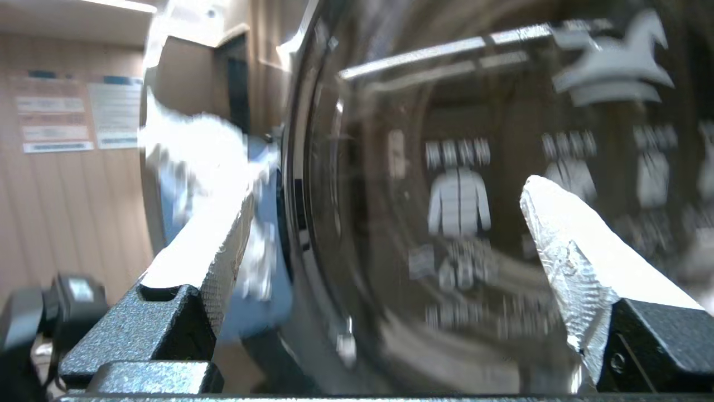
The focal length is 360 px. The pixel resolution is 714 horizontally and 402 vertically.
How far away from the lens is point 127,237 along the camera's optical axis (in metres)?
1.67

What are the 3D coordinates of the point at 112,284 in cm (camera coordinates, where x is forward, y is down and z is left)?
(159.6, 37.3, 108.8)

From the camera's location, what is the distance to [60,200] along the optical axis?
1.51 metres

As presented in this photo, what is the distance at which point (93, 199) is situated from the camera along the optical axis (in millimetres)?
1590

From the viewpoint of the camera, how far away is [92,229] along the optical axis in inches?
61.95

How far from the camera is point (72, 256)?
4.953 feet

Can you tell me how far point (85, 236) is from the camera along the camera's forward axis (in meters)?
1.55

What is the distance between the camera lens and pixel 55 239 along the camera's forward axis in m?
1.48

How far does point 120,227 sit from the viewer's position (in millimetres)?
1647

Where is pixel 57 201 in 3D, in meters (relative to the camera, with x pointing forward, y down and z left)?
(1.503, 0.008, 1.257)

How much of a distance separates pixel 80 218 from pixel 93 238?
10.0 cm

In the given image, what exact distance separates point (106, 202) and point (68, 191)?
0.14 meters
